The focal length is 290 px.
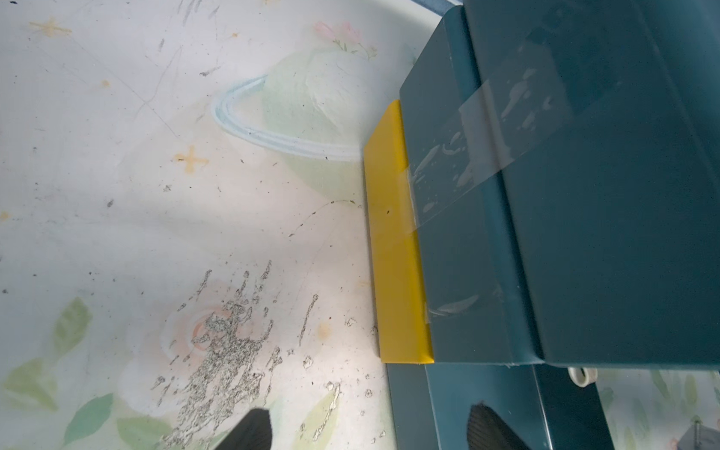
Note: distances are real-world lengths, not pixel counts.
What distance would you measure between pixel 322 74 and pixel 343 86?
25mm

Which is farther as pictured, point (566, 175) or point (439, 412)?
point (439, 412)

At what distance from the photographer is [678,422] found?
0.37m

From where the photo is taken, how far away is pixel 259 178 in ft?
0.86

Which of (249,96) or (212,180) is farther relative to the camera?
(249,96)

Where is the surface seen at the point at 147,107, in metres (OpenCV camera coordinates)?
(-0.174, -0.090, 0.249)

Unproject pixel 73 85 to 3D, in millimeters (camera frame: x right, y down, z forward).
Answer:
(-217, -99, 234)

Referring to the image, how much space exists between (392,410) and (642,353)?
0.643 ft

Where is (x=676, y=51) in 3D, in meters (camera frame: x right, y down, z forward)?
(0.096, -0.049, 0.088)

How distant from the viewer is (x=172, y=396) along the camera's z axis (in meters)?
0.19

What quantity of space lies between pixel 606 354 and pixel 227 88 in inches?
12.76

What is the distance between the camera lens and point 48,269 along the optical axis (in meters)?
0.19

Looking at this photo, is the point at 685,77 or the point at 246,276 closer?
the point at 685,77

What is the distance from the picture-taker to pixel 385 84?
0.37 m

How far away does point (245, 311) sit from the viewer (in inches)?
8.68

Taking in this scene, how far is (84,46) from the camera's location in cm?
24.7

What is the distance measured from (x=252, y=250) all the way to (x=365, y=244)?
0.335 feet

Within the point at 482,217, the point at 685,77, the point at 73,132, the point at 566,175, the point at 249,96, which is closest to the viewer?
the point at 685,77

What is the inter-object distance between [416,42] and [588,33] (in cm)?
35.7

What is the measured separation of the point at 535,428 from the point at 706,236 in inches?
11.36

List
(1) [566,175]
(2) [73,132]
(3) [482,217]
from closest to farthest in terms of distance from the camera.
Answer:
(1) [566,175] < (3) [482,217] < (2) [73,132]

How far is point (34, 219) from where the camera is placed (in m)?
0.20

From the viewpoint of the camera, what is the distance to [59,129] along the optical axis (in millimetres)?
220
